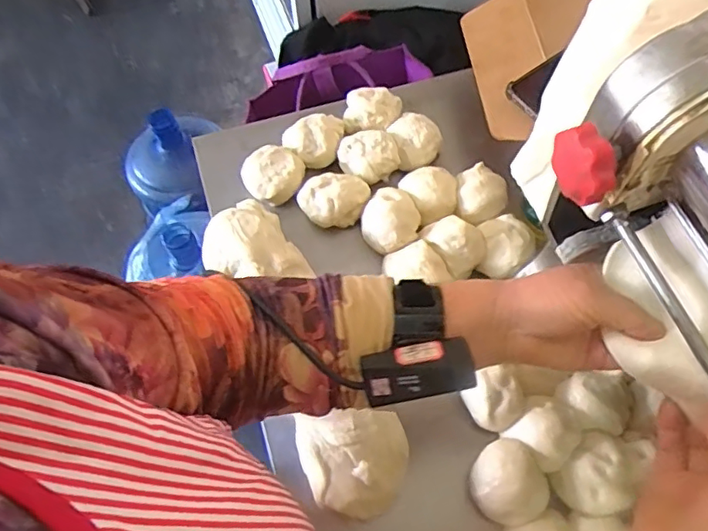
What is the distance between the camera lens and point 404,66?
3.248ft

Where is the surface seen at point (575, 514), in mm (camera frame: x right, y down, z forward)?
(196, 220, 502)

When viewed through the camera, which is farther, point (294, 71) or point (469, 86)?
point (294, 71)

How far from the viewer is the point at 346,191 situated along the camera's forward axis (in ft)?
2.11

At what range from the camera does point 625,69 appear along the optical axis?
31.2 cm

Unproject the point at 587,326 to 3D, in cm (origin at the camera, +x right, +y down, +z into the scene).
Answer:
(15.4, 4.1, 37.4)

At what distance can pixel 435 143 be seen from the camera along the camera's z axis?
67.8 centimetres

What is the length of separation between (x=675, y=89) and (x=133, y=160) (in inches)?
45.21

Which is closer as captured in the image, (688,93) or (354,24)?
(688,93)

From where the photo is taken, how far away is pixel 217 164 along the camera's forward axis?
0.75m

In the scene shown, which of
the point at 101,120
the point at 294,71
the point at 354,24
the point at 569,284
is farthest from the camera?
the point at 101,120

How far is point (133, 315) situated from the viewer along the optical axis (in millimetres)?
297

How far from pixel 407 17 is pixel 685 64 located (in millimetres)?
955

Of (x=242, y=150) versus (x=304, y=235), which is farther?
(x=242, y=150)

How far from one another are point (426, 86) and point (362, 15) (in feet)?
1.72

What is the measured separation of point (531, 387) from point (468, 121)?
34.6 cm

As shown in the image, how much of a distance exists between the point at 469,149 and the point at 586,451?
1.263 feet

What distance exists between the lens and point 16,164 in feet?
5.51

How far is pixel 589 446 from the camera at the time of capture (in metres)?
0.51

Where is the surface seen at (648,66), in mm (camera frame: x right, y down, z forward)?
(157, -106, 301)

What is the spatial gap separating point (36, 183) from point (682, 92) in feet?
5.81

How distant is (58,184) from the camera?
1.67 m

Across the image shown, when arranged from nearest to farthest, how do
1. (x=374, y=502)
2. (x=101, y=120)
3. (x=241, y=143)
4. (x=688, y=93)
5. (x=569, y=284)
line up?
1. (x=688, y=93)
2. (x=569, y=284)
3. (x=374, y=502)
4. (x=241, y=143)
5. (x=101, y=120)
